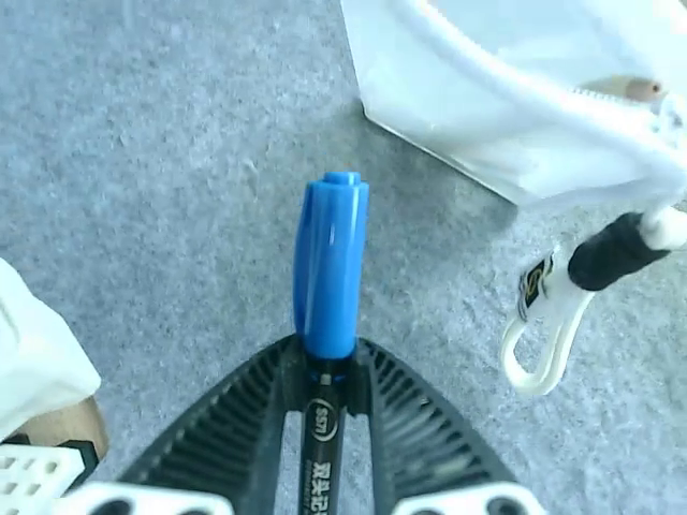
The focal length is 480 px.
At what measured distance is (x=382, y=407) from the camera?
0.103 metres

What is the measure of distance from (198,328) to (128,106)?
0.147m

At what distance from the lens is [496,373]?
262mm

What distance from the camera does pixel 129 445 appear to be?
22.2cm

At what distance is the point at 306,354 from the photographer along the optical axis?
0.124 meters

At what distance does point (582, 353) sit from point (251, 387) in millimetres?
225

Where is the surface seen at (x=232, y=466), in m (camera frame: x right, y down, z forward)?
(-0.022, 0.036, 0.085)

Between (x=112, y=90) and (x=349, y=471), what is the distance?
0.258 m

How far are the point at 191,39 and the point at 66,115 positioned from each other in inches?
3.70

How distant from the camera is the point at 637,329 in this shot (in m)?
0.284

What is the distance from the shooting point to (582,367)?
269mm

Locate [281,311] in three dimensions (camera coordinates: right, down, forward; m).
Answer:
(-0.040, 0.029, 0.257)

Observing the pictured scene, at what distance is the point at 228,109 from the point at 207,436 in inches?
9.94

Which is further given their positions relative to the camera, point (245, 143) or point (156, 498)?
point (245, 143)

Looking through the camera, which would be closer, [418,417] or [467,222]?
[418,417]

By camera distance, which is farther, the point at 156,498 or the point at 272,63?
the point at 272,63

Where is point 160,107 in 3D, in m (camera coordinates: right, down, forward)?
(-0.120, -0.092, 0.296)

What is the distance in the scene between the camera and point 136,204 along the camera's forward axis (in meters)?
0.269

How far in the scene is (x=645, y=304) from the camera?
0.291 m

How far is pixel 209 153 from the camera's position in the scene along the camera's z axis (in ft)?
0.947

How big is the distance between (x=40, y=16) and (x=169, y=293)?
21.1cm

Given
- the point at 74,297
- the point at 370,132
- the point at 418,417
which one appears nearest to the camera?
the point at 418,417

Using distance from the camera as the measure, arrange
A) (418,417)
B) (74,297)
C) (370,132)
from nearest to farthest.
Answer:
(418,417), (74,297), (370,132)
